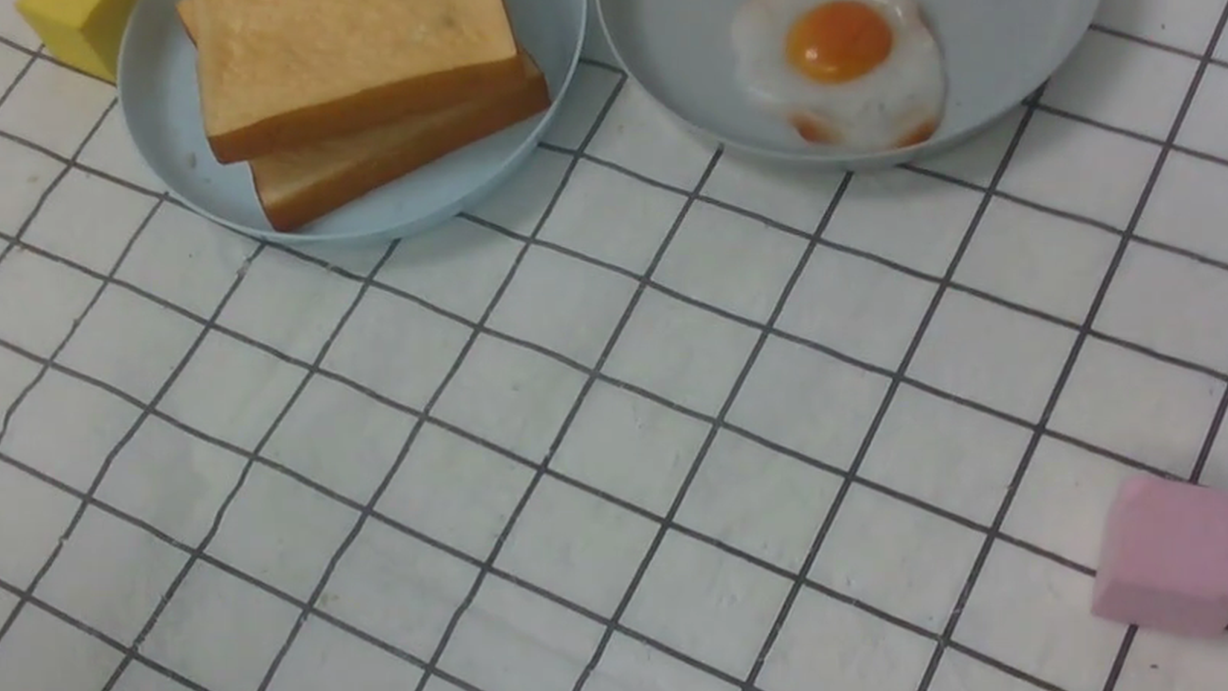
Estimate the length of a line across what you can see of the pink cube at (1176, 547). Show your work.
Real span: about 4.4 cm
Edges: (1161, 630), (1189, 484)
Span in the image = sqrt((1189 - 1161)^2 + (630 - 484)^2) = 149 px
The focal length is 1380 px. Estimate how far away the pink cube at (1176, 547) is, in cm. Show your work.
Distance = focal length * real span / span in the image = 1380 * 4.4 / 149 = 40.8 cm
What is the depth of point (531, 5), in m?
0.55
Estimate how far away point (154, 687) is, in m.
0.47
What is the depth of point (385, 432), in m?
0.49
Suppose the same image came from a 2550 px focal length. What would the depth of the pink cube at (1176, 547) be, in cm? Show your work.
Distance = focal length * real span / span in the image = 2550 * 4.4 / 149 = 75.3 cm
